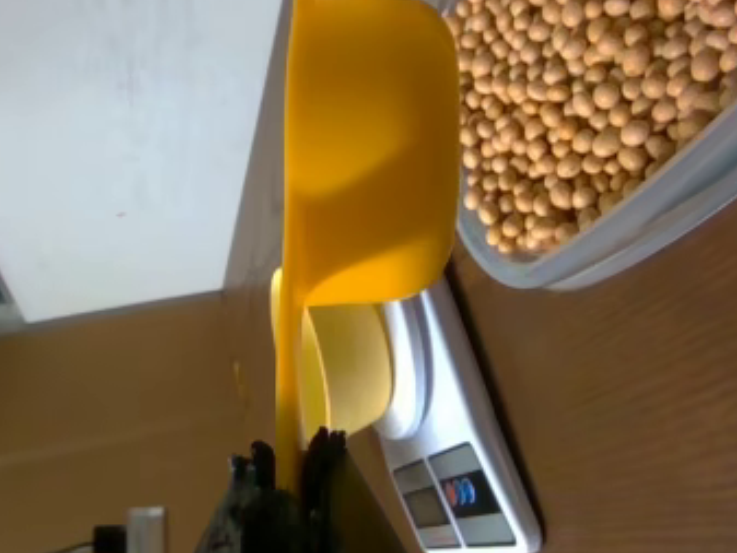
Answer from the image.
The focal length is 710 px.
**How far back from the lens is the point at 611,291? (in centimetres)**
29.8

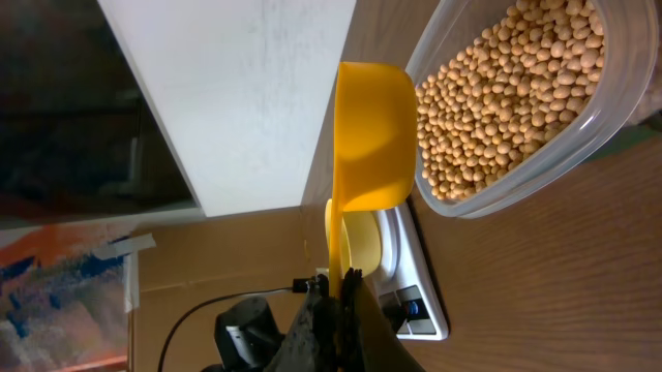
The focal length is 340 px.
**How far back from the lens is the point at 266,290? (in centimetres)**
115.6

